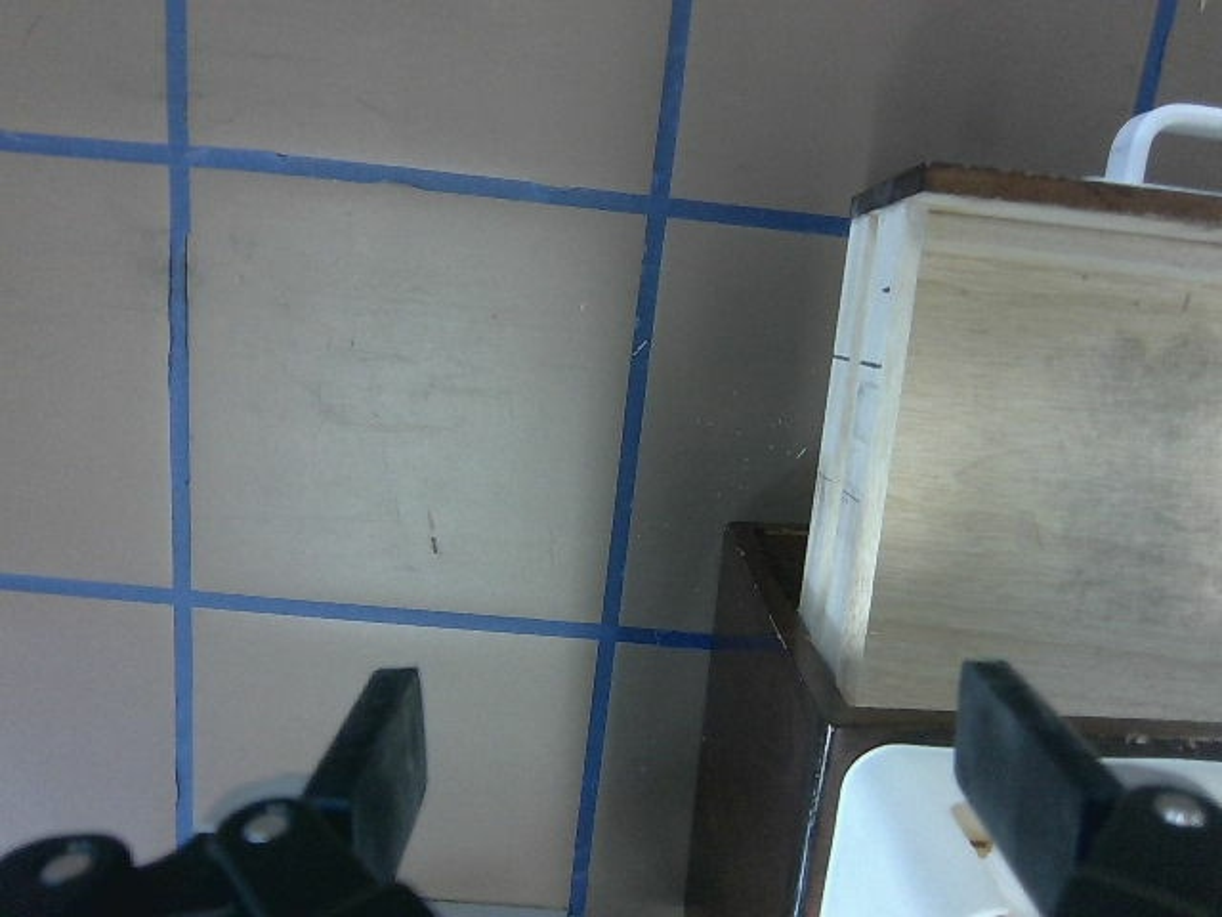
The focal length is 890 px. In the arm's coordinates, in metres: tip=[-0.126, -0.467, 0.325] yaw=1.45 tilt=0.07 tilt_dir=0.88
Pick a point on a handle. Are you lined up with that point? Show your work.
Handle: at (1186, 119)
Spot straight below the gripper: (627, 383)
Error right in the image: about 0.193 m
Error up in the image: about 0.112 m
Image right, in the arm's axes = (cos(yaw), sin(yaw)) = (cos(1.45), sin(1.45)) = (0.121, 0.993)
Image up, in the arm's axes = (-sin(yaw), cos(yaw)) = (-0.993, 0.121)
Move = error right * image right + error up * image up = 0.193 * (0.121, 0.993) + 0.112 * (-0.993, 0.121) = (-0.088, 0.205) m
New position = tip + move = (-0.126, -0.467) + (-0.088, 0.205) = (-0.214, -0.262) m
Distance to move = sqrt((-0.088)^2 + 0.205^2) = 0.223 m
Lined up (within 0.02 m)? 0.223 >= 0.02, so no
